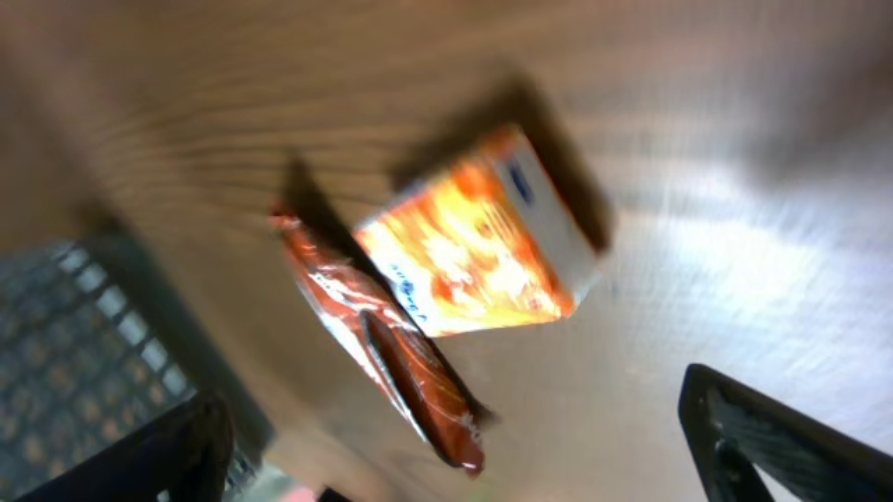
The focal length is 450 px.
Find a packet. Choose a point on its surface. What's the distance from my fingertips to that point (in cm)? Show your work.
Where the fingertips would meet: at (441, 415), depth ≈ 9.5 cm
Packet: at (479, 250), depth ≈ 12.7 cm
Forward = object depth − fingertip depth = 12.7 − 9.5 = 3.2 cm
Right of the fingertips ≈ 1.1 cm
Down from the fingertips ≈ -3.5 cm
Straight-line distance = √(forward² + right² + down²) = √(3.2² + 1.1² + (-3.5)²) = 4.9 cm
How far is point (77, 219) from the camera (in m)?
0.567
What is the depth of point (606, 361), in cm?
16.9
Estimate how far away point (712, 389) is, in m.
0.084
